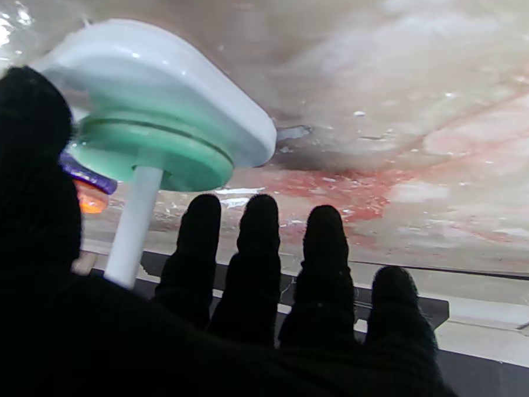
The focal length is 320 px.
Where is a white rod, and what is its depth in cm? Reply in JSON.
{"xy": [132, 226], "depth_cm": 11.5}
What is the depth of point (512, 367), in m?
0.36
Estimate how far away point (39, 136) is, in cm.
7.4
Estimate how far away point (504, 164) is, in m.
0.14
